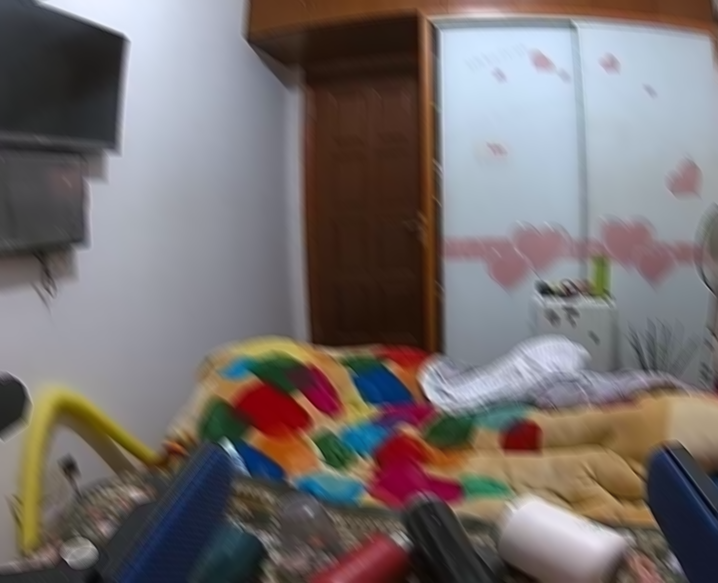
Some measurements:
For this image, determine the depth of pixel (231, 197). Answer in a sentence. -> I'd say 8.1ft.
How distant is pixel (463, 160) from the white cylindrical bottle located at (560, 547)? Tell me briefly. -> Looks like 6.8ft.
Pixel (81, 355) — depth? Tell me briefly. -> Roughly 4.8ft from the viewpoint.
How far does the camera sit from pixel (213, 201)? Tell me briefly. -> 7.6ft from the camera.
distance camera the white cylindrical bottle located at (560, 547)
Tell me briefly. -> About 1.3ft.
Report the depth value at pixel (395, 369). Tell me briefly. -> Roughly 4.3ft.
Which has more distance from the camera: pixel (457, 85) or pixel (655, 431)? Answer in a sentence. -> Pixel (457, 85) is further.
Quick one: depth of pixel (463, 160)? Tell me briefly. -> Maybe 7.4ft.
